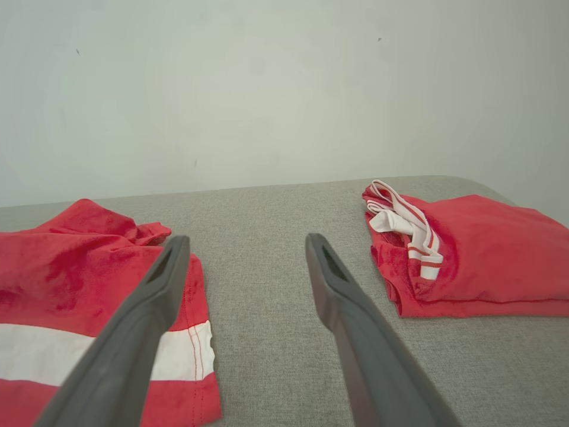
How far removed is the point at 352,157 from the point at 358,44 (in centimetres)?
21.4

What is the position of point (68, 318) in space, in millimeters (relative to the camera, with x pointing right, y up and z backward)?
(-169, -82, -202)

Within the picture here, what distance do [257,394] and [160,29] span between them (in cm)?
62.4

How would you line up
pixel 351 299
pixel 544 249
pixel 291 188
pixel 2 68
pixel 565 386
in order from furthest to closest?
pixel 2 68
pixel 291 188
pixel 544 249
pixel 565 386
pixel 351 299

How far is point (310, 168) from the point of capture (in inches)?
26.41

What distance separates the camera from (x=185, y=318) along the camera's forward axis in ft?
0.732

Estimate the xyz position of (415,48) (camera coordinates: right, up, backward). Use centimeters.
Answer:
(24.4, 30.8, -57.9)

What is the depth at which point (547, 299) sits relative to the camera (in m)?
0.239

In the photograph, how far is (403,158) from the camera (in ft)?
2.200

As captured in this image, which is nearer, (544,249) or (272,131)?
(544,249)

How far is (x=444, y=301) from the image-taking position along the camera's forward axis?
0.236 m

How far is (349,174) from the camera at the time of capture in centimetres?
68.0

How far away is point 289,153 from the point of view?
25.68 inches

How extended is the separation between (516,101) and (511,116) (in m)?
0.029

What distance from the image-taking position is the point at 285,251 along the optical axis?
0.309 metres

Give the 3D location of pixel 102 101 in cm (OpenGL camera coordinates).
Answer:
(-38.3, 23.8, -58.4)

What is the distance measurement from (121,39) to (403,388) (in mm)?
694

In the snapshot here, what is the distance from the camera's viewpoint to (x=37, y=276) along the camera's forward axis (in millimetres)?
199

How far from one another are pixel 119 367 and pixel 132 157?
2.231ft

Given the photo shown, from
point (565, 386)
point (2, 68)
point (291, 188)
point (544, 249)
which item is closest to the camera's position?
point (565, 386)

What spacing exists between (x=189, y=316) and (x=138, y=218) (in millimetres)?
225

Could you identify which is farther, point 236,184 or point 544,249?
point 236,184
